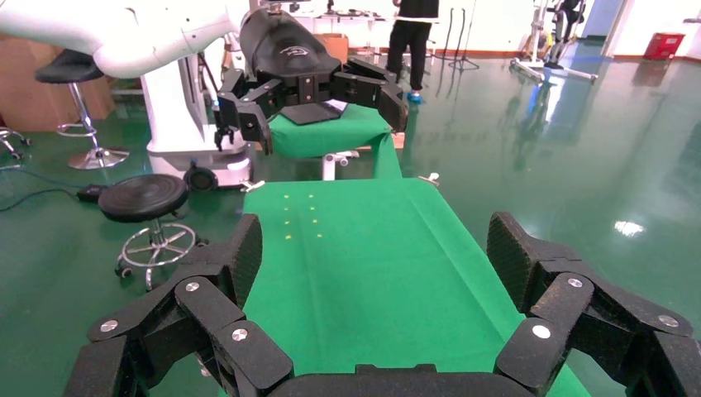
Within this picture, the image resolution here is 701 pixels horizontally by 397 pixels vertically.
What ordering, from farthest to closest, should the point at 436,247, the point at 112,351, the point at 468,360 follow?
the point at 436,247 > the point at 468,360 > the point at 112,351

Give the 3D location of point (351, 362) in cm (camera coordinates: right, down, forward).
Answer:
(-0.2, 24.9, 56.0)

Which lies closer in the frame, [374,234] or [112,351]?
[112,351]

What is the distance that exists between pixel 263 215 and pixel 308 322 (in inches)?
13.68

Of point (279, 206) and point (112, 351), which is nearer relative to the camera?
point (112, 351)

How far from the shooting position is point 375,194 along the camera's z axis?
96.3 cm

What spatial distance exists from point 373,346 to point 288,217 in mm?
401

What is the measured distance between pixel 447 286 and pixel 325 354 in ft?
0.881

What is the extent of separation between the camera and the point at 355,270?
0.725 m

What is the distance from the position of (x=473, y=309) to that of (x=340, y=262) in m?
0.268

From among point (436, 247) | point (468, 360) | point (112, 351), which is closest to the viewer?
point (112, 351)

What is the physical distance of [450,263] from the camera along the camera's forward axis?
747 mm

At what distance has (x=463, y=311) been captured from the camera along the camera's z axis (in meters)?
0.646

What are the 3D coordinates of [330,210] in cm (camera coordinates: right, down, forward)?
(-5.6, 2.0, 89.9)

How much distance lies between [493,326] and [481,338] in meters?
0.037

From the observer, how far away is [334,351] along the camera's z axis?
1.888 ft

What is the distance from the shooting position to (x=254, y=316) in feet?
2.035

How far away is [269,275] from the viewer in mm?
704

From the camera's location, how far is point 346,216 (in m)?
0.881

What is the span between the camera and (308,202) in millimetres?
934

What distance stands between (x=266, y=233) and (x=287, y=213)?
0.088 m

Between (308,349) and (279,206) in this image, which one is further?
(279,206)

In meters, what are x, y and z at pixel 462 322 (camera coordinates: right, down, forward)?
(0.190, 0.209, 0.624)
